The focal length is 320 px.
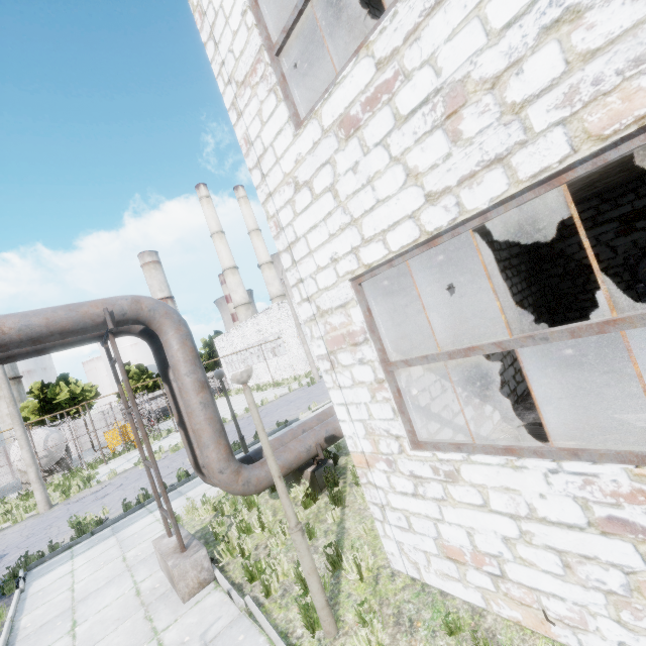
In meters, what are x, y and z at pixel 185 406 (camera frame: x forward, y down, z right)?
(6.30, 1.63, -2.69)

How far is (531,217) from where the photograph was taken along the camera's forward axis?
27.1ft

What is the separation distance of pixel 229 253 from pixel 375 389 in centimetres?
5219

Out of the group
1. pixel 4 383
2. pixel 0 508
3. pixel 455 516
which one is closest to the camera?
pixel 455 516

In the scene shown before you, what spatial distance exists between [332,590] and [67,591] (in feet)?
21.8

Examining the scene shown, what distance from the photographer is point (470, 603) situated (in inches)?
143

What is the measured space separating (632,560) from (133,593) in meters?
7.77

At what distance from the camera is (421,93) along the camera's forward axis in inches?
106

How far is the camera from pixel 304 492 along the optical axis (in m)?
7.04

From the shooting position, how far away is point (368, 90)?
3.04 metres

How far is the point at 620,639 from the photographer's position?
2600mm

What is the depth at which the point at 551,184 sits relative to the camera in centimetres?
225

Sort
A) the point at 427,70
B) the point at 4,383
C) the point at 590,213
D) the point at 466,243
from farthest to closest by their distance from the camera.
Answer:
1. the point at 4,383
2. the point at 590,213
3. the point at 466,243
4. the point at 427,70

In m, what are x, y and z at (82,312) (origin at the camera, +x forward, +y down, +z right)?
(5.47, -0.18, -4.08)

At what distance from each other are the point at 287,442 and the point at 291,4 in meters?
9.18

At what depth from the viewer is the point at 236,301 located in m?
51.4

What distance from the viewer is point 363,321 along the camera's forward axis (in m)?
3.82

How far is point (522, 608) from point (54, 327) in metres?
7.17

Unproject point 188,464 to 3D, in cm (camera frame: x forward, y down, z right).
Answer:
(1426, 626, -595)

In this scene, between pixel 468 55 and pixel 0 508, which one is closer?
pixel 468 55

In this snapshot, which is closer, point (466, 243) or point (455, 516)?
point (455, 516)

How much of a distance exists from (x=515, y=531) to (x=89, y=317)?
6637 millimetres

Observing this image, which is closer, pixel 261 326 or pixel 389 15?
pixel 389 15
